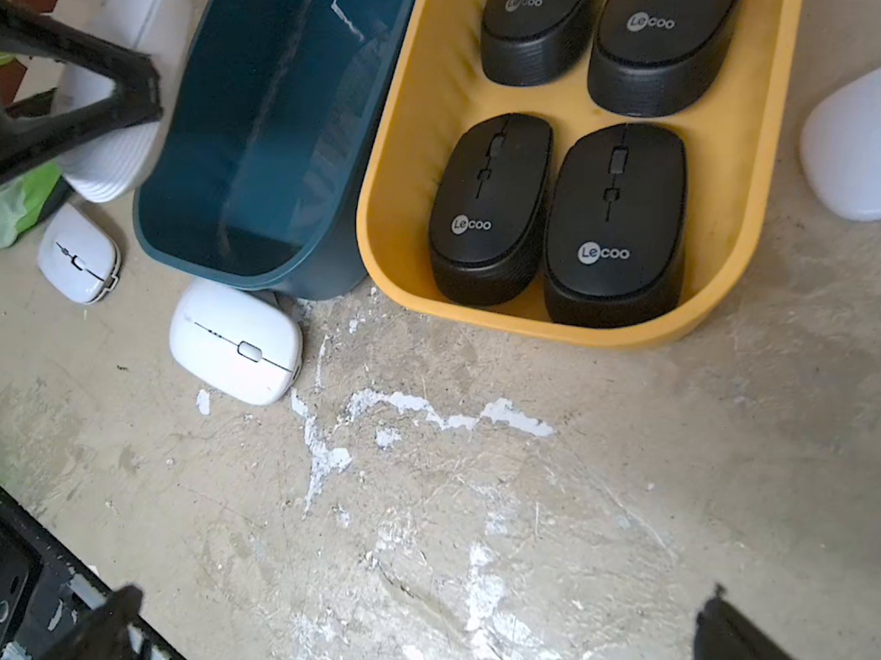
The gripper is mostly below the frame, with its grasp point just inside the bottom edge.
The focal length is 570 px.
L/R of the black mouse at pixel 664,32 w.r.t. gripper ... Right.
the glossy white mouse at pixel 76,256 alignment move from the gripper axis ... Left 26 cm and down 8 cm.
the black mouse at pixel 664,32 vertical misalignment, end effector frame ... Up 8 cm.
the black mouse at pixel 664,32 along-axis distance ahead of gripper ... 22 cm.
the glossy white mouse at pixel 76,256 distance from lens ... 45 cm.
